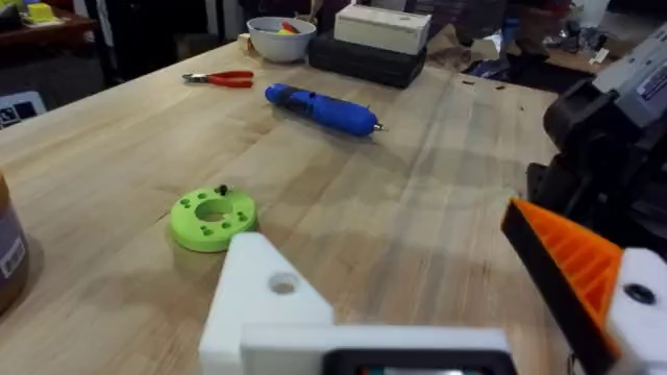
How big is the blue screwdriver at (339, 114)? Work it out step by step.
Actual span: about 20.8 cm
Endpoints: (266, 92), (383, 128)
Apparent span = sqrt((383 - 266)^2 + (128 - 92)^2) = 122 px
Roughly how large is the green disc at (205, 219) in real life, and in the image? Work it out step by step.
Actual span: about 8.4 cm
Endpoints: (171, 219), (255, 219)
Apparent span = 255 - 171 = 84 px
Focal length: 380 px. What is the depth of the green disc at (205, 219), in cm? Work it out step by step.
Distance = focal length * actual span / apparent span = 380 * 8.4 / 84 = 38.0 cm
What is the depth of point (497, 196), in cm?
50.3
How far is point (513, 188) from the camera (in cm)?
52.3
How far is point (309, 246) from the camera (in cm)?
39.7
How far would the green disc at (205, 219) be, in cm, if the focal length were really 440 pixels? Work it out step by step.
Distance = focal length * actual span / apparent span = 440 * 8.4 / 84 = 44.0 cm
